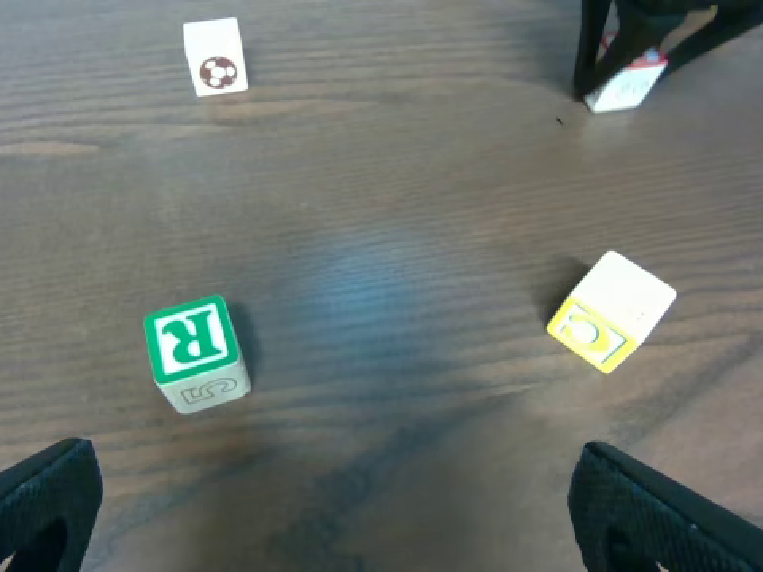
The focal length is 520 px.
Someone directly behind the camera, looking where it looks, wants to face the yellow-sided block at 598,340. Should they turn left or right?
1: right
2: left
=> 1
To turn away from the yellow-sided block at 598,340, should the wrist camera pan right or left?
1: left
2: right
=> 1
